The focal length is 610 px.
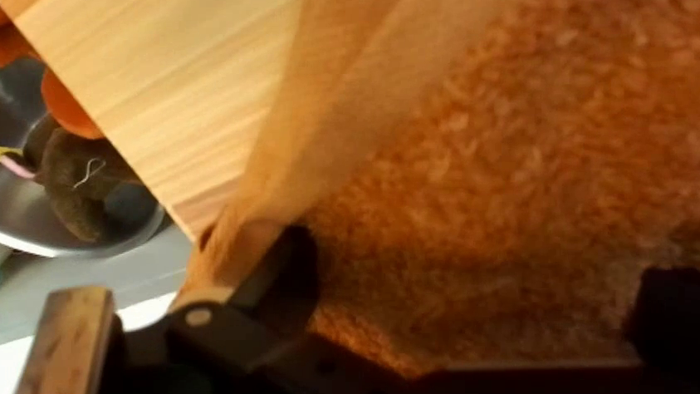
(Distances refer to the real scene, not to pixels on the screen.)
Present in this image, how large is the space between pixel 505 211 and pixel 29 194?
8.79 inches

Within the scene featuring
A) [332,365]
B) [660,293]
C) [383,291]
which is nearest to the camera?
[332,365]

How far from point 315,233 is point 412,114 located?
0.037 meters

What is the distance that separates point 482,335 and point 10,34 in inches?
6.94

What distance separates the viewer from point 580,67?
4.27 inches

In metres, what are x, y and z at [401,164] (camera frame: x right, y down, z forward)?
(0.011, -0.007, 0.127)

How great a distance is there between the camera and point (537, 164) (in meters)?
0.118

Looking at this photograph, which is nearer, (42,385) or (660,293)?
(42,385)

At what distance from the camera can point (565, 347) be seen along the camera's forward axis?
0.440 ft

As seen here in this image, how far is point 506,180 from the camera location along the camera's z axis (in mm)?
121

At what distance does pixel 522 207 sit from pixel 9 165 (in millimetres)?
225

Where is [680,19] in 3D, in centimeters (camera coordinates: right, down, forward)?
(5.7, -3.0, 10.1)

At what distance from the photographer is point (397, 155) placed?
12.7 centimetres

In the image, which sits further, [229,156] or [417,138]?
[229,156]

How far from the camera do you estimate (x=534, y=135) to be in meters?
0.116

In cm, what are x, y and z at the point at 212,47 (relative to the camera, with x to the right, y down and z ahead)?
(-3.0, -3.3, 13.3)

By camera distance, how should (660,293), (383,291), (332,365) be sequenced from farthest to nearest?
(383,291), (660,293), (332,365)

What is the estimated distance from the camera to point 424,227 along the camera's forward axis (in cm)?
13.0

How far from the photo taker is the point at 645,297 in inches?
4.82

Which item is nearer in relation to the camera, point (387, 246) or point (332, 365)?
point (332, 365)

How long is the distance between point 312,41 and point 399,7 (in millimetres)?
20

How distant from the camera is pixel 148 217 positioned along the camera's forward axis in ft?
0.811
